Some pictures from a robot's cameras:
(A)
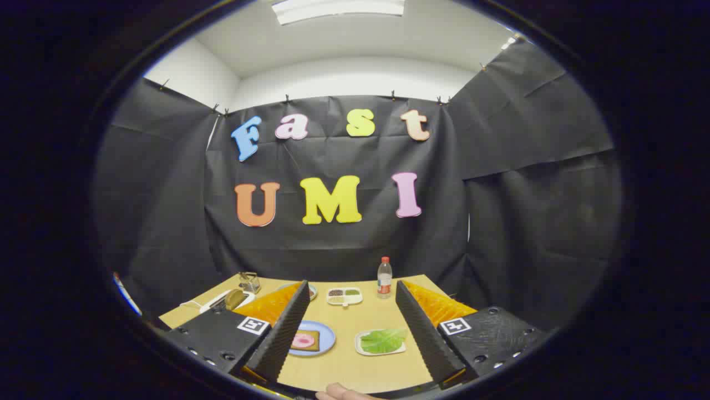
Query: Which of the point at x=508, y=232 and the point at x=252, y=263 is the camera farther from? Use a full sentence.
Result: Comparing the point at x=508, y=232 with the point at x=252, y=263, the object at greater depth is the point at x=252, y=263.
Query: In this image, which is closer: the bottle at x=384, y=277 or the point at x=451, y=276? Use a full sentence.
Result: Between the bottle at x=384, y=277 and the point at x=451, y=276, the one more in the foreground is the bottle at x=384, y=277.
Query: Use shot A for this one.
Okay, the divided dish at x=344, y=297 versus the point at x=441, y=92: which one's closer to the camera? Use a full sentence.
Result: Looking at the divided dish at x=344, y=297 and the point at x=441, y=92, what sits nearer the lens is the divided dish at x=344, y=297.
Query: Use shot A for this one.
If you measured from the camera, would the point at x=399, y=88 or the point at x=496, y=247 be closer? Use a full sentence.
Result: Measured from the camera, the closer of the point at x=399, y=88 and the point at x=496, y=247 is the point at x=496, y=247.
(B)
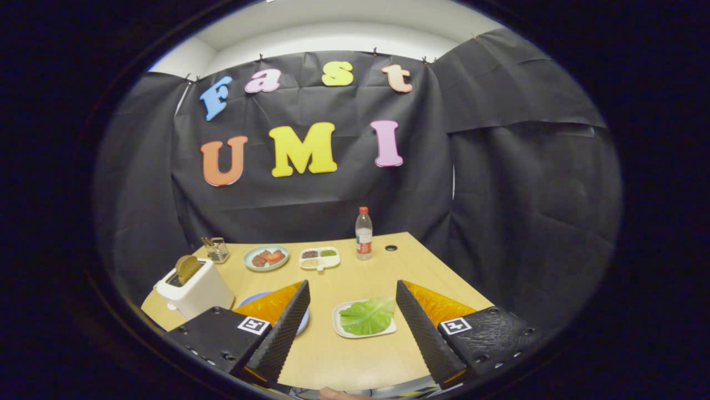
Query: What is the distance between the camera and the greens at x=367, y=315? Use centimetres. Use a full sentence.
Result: The greens at x=367, y=315 have a depth from the camera of 35.7 centimetres.
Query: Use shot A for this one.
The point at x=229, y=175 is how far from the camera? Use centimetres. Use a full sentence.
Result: By my estimate, the point at x=229, y=175 is 99.5 centimetres from the camera.
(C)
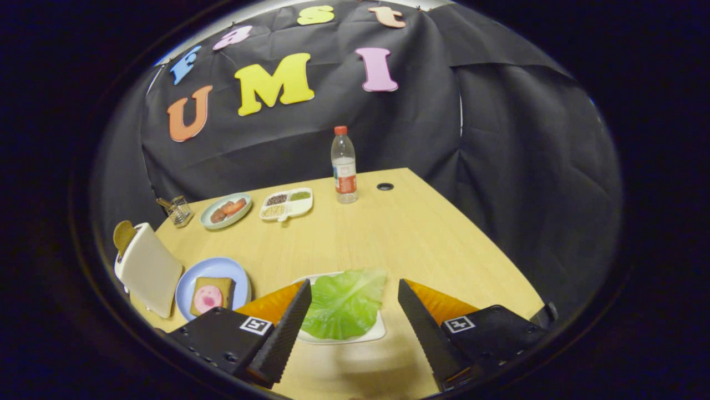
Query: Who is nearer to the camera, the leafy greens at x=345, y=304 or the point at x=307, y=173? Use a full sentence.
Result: Between the leafy greens at x=345, y=304 and the point at x=307, y=173, the one that comes first in depth is the leafy greens at x=345, y=304.
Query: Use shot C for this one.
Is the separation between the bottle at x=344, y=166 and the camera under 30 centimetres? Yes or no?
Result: no
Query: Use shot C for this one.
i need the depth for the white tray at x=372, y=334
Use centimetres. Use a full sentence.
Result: From the lens, the white tray at x=372, y=334 is about 17.6 centimetres away.
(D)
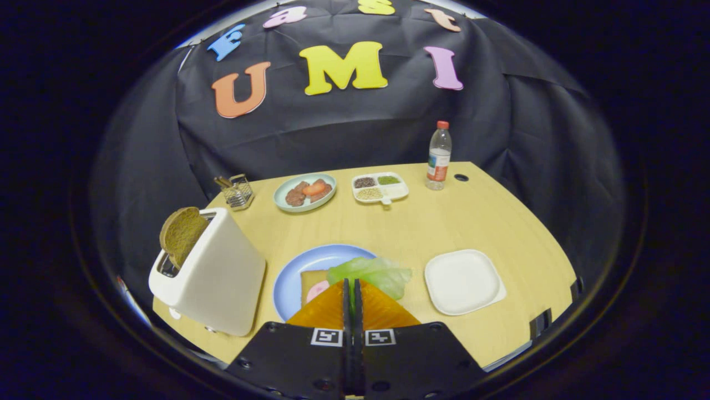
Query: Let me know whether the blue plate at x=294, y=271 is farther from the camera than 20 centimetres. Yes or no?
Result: yes
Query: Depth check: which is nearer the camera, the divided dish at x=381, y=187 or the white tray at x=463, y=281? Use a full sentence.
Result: For the divided dish at x=381, y=187 versus the white tray at x=463, y=281, closer to the camera is the white tray.
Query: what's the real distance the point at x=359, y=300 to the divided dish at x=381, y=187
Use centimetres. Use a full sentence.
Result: The distance from the point at x=359, y=300 to the divided dish at x=381, y=187 is 45.8 centimetres.
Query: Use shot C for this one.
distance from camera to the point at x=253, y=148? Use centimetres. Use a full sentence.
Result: The camera is separated from the point at x=253, y=148 by 67.0 centimetres.
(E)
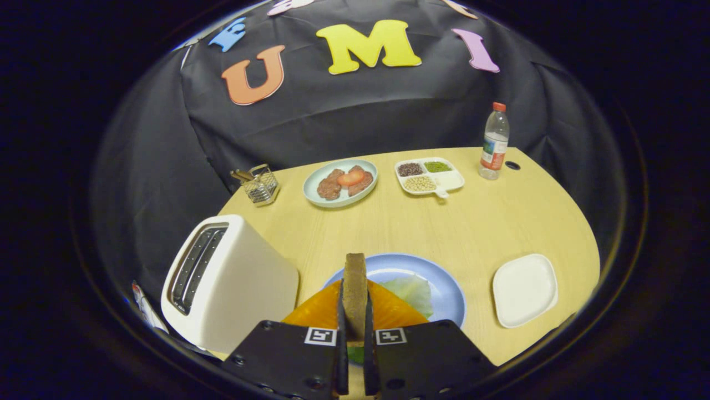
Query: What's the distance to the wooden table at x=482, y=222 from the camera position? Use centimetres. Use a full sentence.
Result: Seen from the camera, the wooden table at x=482, y=222 lies at a depth of 29.9 centimetres.
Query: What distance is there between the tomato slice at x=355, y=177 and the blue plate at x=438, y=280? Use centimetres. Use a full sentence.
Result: The straight-line distance between the tomato slice at x=355, y=177 and the blue plate at x=438, y=280 is 34.4 centimetres.
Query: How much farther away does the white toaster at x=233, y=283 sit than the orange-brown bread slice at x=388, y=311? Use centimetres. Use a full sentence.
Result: The extra depth of the white toaster at x=233, y=283 over the orange-brown bread slice at x=388, y=311 is 3.8 centimetres.
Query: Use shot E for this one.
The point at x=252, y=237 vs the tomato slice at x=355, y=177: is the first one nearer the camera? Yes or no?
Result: yes
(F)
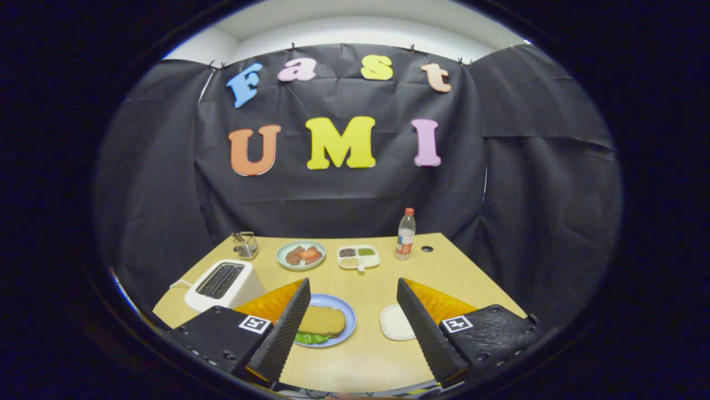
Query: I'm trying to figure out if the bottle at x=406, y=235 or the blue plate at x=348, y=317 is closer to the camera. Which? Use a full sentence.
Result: In the comparison between the bottle at x=406, y=235 and the blue plate at x=348, y=317, the closer to the camera is the blue plate.
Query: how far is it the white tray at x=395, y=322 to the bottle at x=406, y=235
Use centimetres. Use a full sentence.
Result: In the real scene, the white tray at x=395, y=322 and the bottle at x=406, y=235 are separated by 36.4 centimetres, point to point.
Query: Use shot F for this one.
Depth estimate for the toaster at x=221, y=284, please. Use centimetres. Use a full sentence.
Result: Seen from the camera, the toaster at x=221, y=284 lies at a depth of 25.2 centimetres.
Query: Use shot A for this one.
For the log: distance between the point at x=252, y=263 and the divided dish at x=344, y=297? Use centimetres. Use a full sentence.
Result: The estimated distance from the divided dish at x=344, y=297 to the point at x=252, y=263 is 68.0 centimetres.
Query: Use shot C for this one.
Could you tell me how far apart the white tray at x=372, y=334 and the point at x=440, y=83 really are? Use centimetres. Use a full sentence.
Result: Measured in 3D, the distance from the white tray at x=372, y=334 to the point at x=440, y=83 is 103.7 centimetres.
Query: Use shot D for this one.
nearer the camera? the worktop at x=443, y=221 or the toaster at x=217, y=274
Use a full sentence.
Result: Out of the worktop at x=443, y=221 and the toaster at x=217, y=274, closest to the camera is the toaster.
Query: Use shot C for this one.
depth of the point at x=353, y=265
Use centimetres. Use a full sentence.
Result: The point at x=353, y=265 has a depth from the camera of 31.1 centimetres.
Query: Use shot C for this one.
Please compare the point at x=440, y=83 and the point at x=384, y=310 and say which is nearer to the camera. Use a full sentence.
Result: Of the two, the point at x=440, y=83 and the point at x=384, y=310, the one nearest the camera is the point at x=384, y=310.
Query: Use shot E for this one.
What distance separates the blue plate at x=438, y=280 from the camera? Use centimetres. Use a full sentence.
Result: The depth at the blue plate at x=438, y=280 is 21.1 centimetres.
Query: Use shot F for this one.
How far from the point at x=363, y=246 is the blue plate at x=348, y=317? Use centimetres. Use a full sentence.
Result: The distance of the blue plate at x=348, y=317 from the point at x=363, y=246 is about 41.4 centimetres.
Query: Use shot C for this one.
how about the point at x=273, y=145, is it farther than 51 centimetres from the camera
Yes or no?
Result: yes
